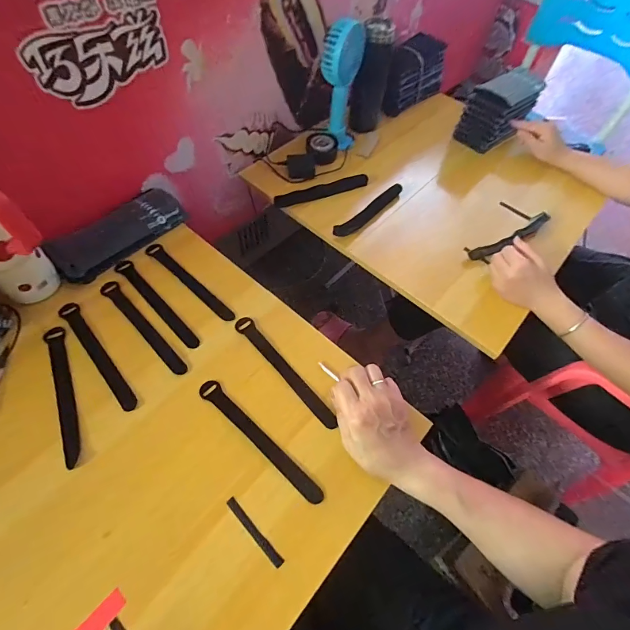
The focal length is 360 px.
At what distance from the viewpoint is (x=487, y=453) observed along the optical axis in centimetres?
83.1

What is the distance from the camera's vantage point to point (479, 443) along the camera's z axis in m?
0.840

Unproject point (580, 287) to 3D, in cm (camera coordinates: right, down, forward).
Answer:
(61.5, -6.3, 82.4)

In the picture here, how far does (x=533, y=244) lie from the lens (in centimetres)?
71.8

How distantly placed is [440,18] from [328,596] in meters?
1.891

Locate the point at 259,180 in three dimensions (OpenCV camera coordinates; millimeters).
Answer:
(-114, -276, 732)

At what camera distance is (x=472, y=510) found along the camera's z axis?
1.208ft

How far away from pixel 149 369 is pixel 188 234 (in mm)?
238

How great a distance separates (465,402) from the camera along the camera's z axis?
3.638ft

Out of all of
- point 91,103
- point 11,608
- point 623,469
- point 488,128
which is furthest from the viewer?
point 488,128

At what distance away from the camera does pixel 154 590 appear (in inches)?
14.02

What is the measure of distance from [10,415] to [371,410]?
0.434 meters

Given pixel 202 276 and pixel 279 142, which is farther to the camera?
pixel 279 142

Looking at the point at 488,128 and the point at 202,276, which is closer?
the point at 202,276

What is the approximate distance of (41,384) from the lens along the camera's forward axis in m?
0.451

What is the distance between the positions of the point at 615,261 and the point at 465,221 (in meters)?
0.354

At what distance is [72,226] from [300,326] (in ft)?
1.325

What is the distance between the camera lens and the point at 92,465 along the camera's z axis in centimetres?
40.6

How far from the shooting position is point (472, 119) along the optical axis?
791 millimetres

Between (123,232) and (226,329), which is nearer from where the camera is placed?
(226,329)

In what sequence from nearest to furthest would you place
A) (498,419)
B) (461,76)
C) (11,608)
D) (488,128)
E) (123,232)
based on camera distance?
(11,608)
(123,232)
(488,128)
(498,419)
(461,76)

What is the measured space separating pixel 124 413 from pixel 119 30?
1.592 ft

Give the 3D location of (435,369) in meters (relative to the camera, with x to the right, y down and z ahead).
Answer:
(0.367, 0.165, 1.079)
